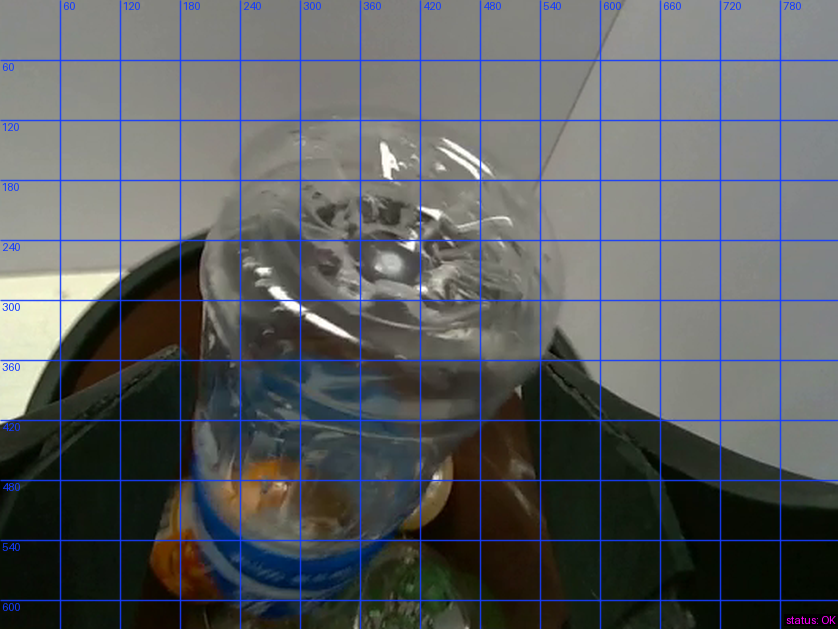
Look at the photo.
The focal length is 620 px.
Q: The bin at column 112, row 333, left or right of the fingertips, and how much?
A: Left 8.8 cm.
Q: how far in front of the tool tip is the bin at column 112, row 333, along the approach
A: 4.3 cm.
